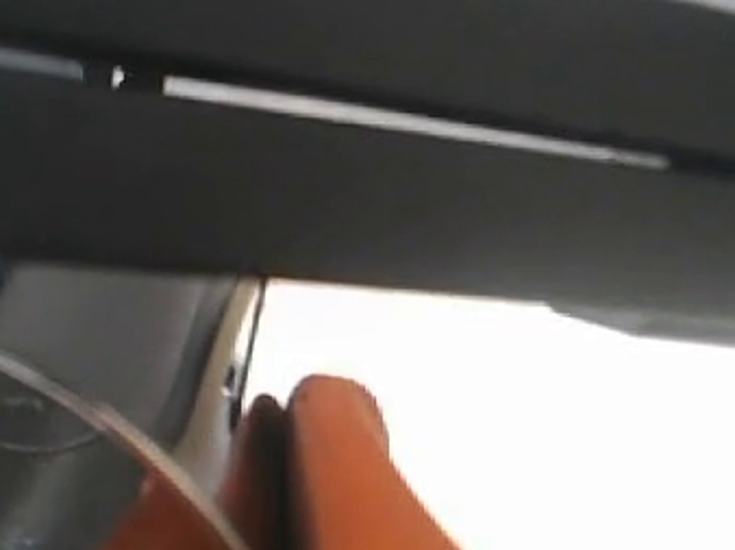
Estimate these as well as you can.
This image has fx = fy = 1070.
[request] Give me the range from the camera to point (359,538). In centimeters, please. Round it. Just the number.
[reply] 9
[request] i need the depth for point (320,444)
In centimeters, please. Round it. Just the number.
[reply] 10
[request] Tell me the distance from the viewpoint to point (353,429). In centimeters, please. Round it. Just the number.
[reply] 10
[request] Tell me the distance between the camera and point (431,546). In centimeters, please. Round it. Just the number.
[reply] 9
[request] Quick one: point (431,540) or point (427,309), which is farther out from the camera?
[reply] point (427,309)
[request] Please determine how far apart point (353,429) and point (431,540) are. In centimeters, please. Round it. Just the number.
[reply] 2
[request] In this picture, how far from the camera is point (227,509)? In centimeters, please. Round it. Just the number.
[reply] 9
[request] Kindly provide the distance between point (431,546) and point (427,309). In centimeters, please. Round it. Just the number.
[reply] 39
